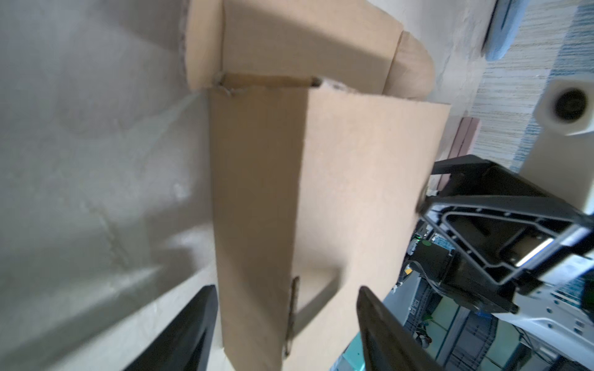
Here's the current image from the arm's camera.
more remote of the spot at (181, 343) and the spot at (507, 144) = The spot at (507, 144).
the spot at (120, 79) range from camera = 6.5 cm.
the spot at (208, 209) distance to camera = 9.9 cm.
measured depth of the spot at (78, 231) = 6.9 cm.
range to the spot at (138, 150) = 7.4 cm.
